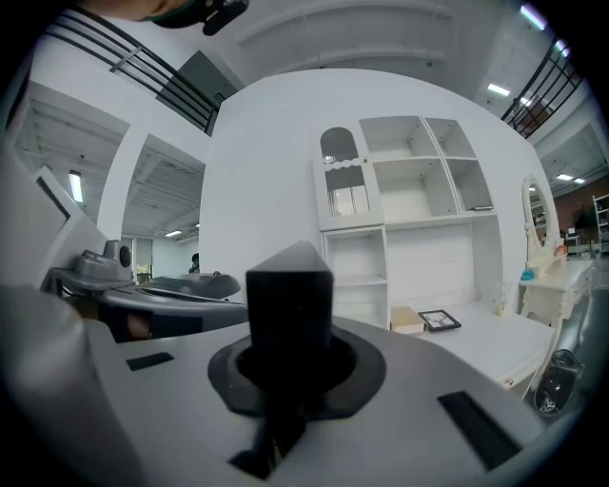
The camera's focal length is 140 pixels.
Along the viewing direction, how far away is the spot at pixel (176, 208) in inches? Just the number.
100.0

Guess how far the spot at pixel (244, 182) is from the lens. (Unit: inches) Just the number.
46.6

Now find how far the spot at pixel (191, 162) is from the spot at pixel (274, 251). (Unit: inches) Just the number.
61.8

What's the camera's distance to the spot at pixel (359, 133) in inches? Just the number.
25.5

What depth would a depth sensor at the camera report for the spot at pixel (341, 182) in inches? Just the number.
26.1

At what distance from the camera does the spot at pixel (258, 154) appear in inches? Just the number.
45.8

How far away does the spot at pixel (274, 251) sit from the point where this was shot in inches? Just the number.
40.6

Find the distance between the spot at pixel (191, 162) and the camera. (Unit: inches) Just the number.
52.8

